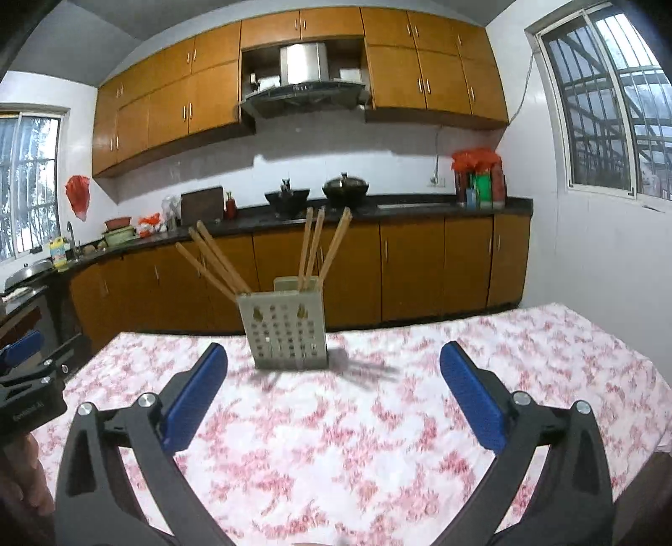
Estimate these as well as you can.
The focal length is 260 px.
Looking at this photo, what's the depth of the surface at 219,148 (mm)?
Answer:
about 1841 mm
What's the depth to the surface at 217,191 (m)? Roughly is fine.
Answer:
about 1.91 m
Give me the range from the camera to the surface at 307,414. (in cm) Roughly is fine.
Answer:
about 32 cm
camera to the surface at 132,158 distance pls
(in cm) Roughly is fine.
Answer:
about 150 cm
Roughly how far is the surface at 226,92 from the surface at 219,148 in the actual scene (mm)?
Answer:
about 560 mm
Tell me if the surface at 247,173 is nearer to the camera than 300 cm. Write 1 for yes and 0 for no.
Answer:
1
